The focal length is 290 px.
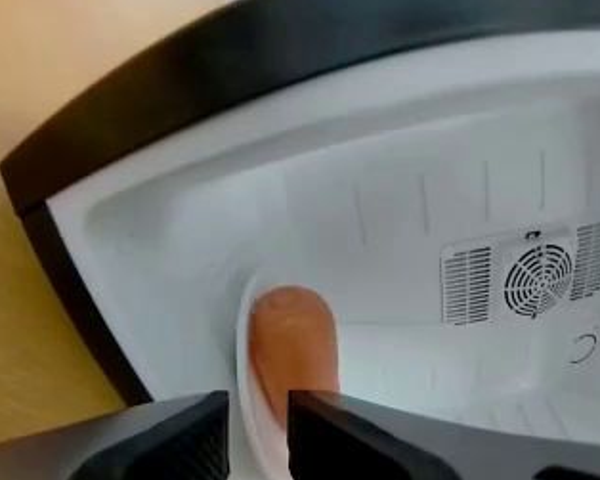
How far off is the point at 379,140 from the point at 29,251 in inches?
9.90

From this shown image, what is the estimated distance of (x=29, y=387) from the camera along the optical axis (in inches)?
3.06

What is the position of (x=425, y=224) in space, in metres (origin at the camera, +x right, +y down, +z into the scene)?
(0.116, -0.014, 0.262)

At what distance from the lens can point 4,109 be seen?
0.084 metres

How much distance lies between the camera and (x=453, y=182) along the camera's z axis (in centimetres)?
24.5

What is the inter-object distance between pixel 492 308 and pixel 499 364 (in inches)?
3.43

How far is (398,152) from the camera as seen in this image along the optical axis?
24.2cm

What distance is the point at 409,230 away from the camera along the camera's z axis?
26.6cm

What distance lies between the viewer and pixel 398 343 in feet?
1.027

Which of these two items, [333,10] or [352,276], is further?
[352,276]

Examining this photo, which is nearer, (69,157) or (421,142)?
(69,157)

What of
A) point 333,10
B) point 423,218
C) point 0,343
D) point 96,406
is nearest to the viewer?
point 333,10

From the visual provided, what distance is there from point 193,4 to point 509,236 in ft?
1.491

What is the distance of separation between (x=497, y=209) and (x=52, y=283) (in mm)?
322

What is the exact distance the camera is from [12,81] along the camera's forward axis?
0.087 meters

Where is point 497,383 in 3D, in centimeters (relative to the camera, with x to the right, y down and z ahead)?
(25.5, 17.7, 31.3)

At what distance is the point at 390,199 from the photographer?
0.258m

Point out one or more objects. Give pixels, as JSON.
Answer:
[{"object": "food", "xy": [291, 335]}, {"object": "white plate", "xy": [245, 406]}]
